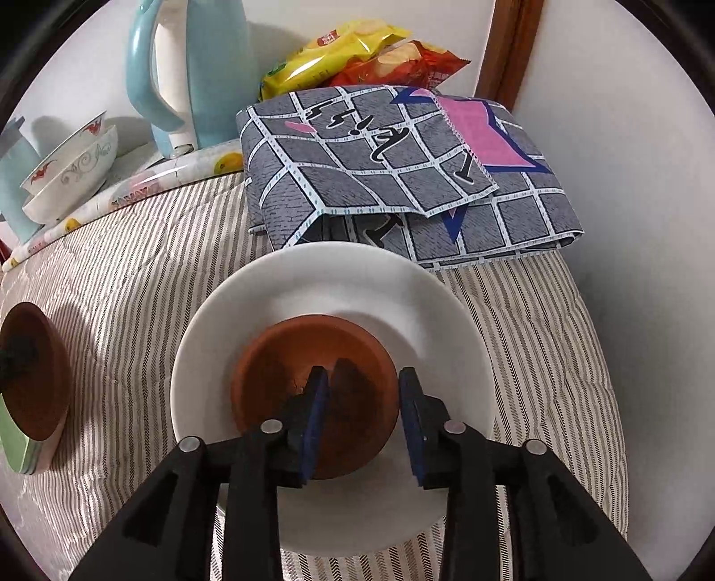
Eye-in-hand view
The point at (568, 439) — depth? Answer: 130 mm.
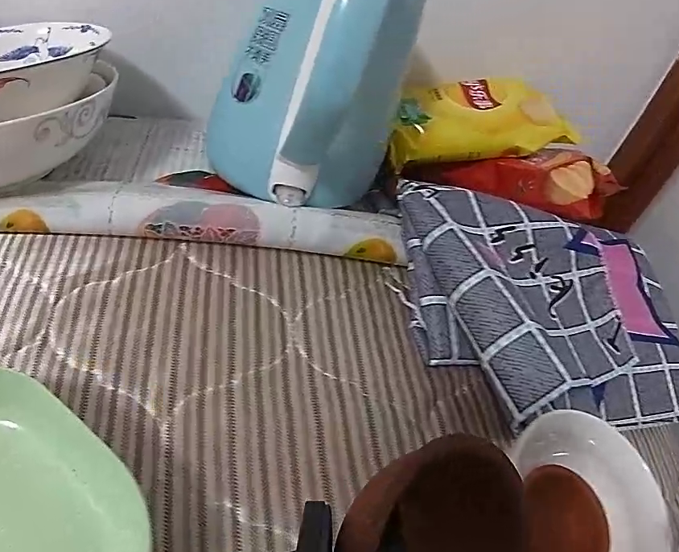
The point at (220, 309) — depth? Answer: 294 mm.
